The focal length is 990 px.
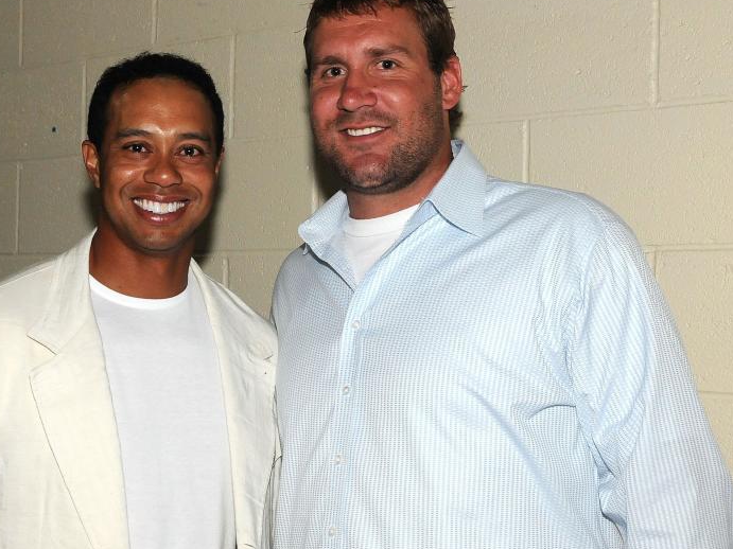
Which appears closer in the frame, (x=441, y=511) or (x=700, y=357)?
(x=441, y=511)

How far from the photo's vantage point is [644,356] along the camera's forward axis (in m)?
1.53

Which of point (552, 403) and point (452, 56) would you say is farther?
point (452, 56)

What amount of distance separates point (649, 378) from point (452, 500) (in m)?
0.36

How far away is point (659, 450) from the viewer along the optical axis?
1.51 meters

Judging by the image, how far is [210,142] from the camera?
1941mm

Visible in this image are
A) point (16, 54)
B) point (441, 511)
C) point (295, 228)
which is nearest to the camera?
point (441, 511)

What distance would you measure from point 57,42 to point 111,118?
1.04 m

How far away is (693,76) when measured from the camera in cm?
193

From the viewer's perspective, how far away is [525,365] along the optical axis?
1599 millimetres

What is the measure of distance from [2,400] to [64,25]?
1484 mm

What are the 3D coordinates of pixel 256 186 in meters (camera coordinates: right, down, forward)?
(-0.28, -0.22, 2.49)

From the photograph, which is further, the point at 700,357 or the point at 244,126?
the point at 244,126

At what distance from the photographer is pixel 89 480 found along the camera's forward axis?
166cm

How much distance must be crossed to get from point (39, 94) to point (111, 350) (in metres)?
1.31

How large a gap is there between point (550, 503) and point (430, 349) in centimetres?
31

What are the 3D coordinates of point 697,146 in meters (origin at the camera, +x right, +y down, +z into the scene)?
(0.62, -0.24, 1.92)

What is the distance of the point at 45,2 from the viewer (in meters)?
2.84

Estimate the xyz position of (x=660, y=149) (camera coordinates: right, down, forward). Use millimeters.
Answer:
(566, -240, 1955)

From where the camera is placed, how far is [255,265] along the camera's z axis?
2.49 meters

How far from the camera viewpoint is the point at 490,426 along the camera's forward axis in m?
1.58

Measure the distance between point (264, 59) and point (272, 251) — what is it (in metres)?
0.48

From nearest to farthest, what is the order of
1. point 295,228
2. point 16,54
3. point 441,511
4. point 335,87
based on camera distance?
point 441,511, point 335,87, point 295,228, point 16,54
